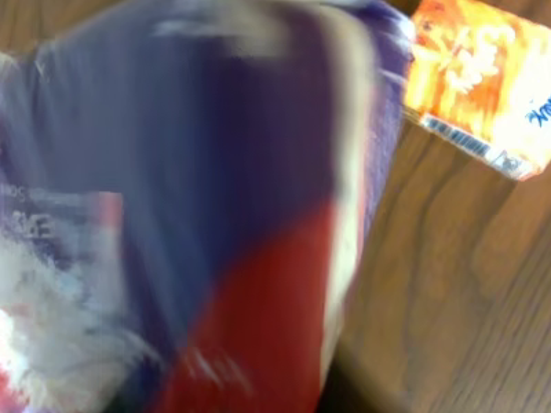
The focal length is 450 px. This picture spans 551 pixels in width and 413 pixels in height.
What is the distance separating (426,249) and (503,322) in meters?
0.04

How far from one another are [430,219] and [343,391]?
0.514ft

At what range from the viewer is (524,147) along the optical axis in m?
0.18

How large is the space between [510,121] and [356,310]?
0.332ft

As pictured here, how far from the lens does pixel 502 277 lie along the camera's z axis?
20.2 cm

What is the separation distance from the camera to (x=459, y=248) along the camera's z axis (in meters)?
0.21

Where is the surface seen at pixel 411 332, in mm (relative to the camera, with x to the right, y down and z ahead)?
(60, 56, 207)

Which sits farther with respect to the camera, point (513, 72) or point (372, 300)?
point (372, 300)

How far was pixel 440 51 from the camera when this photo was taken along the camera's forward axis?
0.611 feet

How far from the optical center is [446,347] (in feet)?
0.67

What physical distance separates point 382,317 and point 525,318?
57 millimetres

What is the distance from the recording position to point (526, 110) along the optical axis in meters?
0.18

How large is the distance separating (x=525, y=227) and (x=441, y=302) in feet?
0.16

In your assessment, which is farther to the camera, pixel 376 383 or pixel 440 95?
pixel 376 383

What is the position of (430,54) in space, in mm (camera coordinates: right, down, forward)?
(62, -62, 187)

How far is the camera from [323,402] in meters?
0.07

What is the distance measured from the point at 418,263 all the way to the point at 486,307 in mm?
33

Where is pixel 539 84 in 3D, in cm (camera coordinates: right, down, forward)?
(9.9, -4.6, 17.7)

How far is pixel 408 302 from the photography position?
0.683ft

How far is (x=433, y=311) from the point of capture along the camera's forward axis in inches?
8.11
